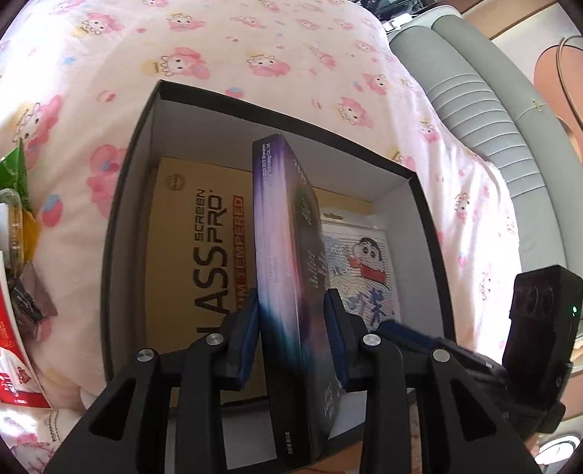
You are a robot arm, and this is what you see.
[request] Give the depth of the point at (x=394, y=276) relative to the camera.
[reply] 27.5 cm
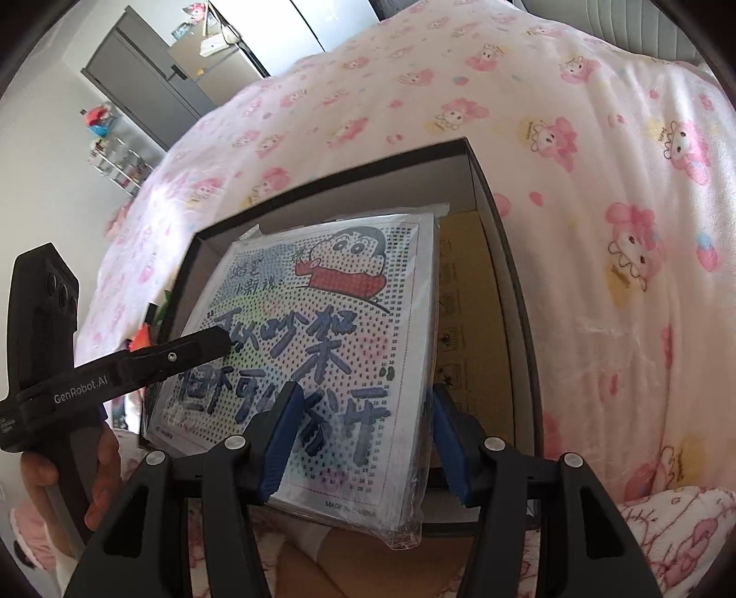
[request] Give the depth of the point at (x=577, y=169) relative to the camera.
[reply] 19.8 cm
